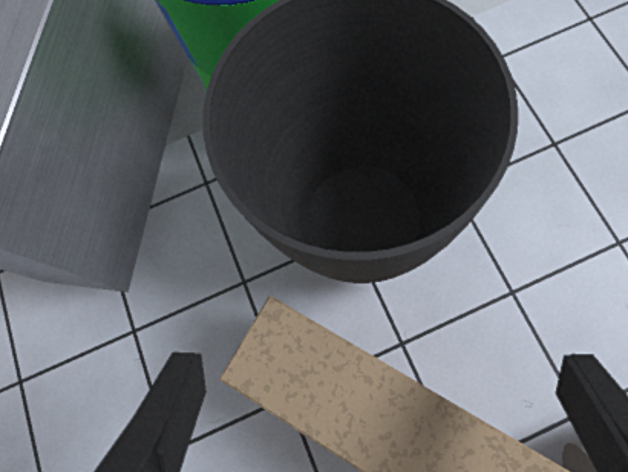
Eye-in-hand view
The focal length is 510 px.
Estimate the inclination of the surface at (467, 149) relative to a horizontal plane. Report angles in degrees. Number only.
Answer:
84
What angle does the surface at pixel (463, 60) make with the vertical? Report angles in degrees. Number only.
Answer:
2
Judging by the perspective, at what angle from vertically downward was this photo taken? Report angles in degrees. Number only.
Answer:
16
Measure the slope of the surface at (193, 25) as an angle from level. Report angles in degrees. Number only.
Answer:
90
